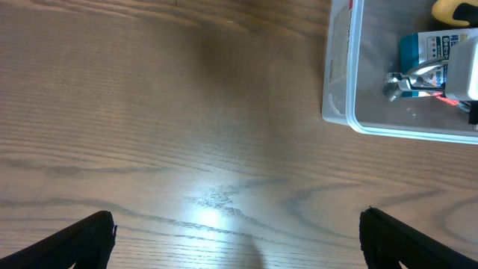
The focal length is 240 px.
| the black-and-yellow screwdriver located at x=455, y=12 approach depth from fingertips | 0.253 meters |
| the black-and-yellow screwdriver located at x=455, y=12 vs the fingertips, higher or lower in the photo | Higher |
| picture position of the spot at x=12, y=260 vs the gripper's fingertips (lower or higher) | Lower |
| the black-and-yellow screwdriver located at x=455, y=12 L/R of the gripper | Right |
